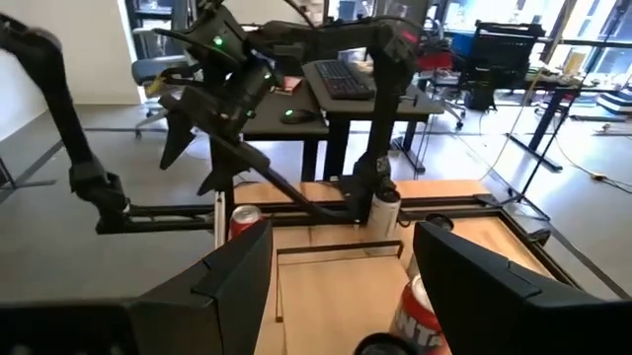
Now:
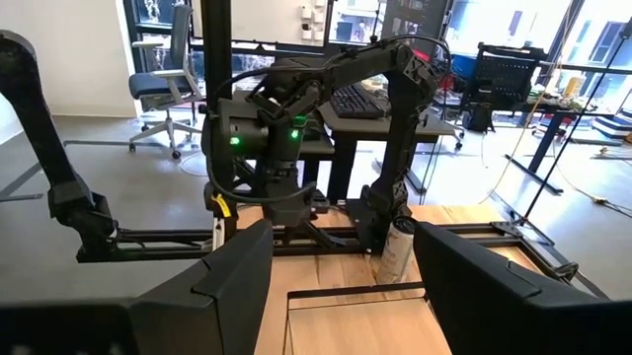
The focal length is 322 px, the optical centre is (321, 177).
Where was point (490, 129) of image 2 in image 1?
[492, 108]
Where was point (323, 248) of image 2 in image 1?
[315, 219]
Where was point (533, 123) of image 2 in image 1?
[536, 101]
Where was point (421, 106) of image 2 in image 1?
[402, 84]
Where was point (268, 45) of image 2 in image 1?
hidden
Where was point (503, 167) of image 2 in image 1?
[501, 145]
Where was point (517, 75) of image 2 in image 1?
[515, 52]
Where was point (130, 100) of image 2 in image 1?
[134, 86]
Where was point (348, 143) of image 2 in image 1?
[341, 123]
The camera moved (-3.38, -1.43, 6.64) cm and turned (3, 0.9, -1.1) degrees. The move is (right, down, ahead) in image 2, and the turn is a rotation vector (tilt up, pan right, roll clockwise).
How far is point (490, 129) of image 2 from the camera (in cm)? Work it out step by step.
In image 1: (492, 108)
Lens distortion: small
Corrected for the turn = (492, 108) rotated by (-3, -0.9, 1.1) degrees = (485, 129)
Disparity in x = 485 - 490 = -5 px, too small to triangulate
Depth by eye ≈ 423.9 cm
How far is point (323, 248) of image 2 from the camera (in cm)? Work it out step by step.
In image 1: (315, 219)
Lens distortion: small
Corrected for the turn = (315, 219) rotated by (-3, -0.9, 1.1) degrees = (309, 236)
Disparity in x = 309 - 323 = -14 px
Pixels from centre = 309 - 321 = -12 px
Depth = (focal length * move right - pixels from centre * move ahead) / disparity = (322 * (-3.38) - (-12) * 6.64) / (-14) = (-1088.36 - (-79.68)) / (-14) = -1008.68 / (-14) = 72.0 cm
